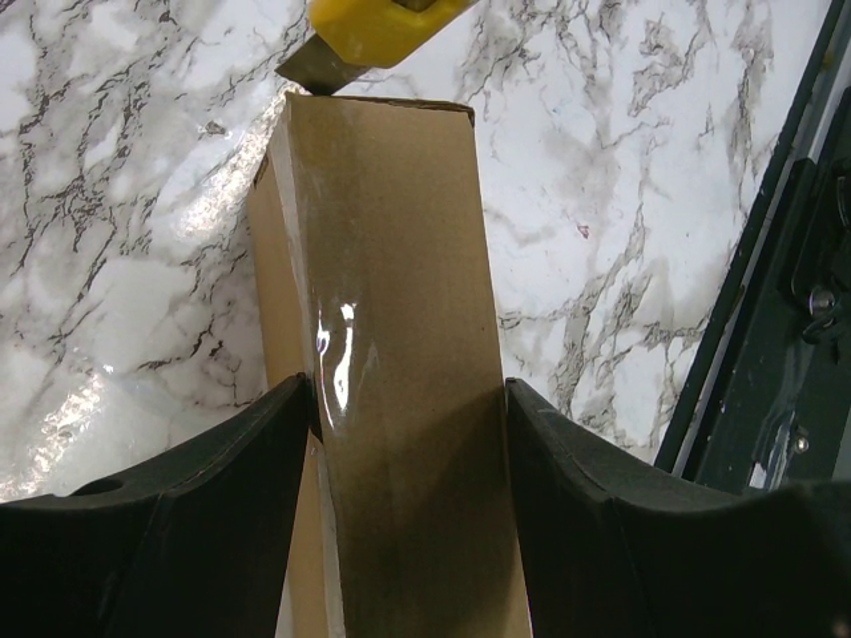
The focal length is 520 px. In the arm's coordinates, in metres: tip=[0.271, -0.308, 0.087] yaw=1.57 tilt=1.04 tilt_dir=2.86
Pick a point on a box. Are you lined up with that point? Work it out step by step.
Box: pixel (376, 176)
Where the gripper would land, going straight down: (406, 390)
Error right in the image ≈ -0.019 m
Error up in the image ≈ 0.050 m
Image right, in the arm's axes = (cos(yaw), sin(yaw)) = (cos(1.57), sin(1.57)) = (0.001, 1.000)
Image up, in the arm's axes = (-sin(yaw), cos(yaw)) = (-1.000, 0.001)
Move = error right · image right + error up · image up = -0.019 · (0.001, 1.000) + 0.050 · (-1.000, 0.001) = (-0.050, -0.019) m
New position = tip + move = (0.271, -0.308) + (-0.050, -0.019) = (0.221, -0.327) m
Distance to move = √((-0.050)² + (-0.019)²) = 0.053 m
Lined up (within 0.02 m)? 0.053 ≥ 0.02, so no
